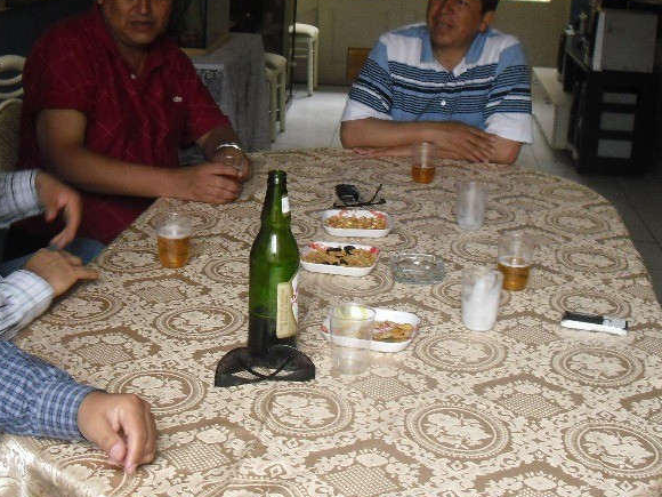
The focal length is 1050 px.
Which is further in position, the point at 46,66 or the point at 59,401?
the point at 46,66

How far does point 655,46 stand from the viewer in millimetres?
6340

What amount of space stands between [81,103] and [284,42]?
470cm

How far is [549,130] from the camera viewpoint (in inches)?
302

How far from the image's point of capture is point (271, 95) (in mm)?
6327

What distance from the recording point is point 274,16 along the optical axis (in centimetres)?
706

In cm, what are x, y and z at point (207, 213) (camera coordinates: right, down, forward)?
(-28, -8, 233)

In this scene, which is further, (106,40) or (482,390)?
(106,40)

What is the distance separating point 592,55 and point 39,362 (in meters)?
5.48

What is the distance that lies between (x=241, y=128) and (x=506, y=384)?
4.05 meters

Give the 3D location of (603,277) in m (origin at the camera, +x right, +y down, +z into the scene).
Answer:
(0.51, 0.05, 2.02)

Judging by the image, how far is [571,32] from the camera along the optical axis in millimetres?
7387

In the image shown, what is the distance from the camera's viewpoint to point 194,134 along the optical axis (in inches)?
120

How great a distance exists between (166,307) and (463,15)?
158 centimetres

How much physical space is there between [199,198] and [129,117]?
547mm

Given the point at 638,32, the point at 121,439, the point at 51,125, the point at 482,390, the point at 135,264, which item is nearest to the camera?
the point at 121,439

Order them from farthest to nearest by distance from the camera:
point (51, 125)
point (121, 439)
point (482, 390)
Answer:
point (51, 125), point (482, 390), point (121, 439)

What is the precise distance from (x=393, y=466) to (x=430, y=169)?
146cm

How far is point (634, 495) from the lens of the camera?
126 cm

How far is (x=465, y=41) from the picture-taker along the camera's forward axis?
304 cm

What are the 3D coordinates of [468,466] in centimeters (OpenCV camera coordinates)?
(16, 26, 130)

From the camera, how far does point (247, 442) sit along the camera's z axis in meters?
1.32

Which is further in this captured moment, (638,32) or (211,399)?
(638,32)
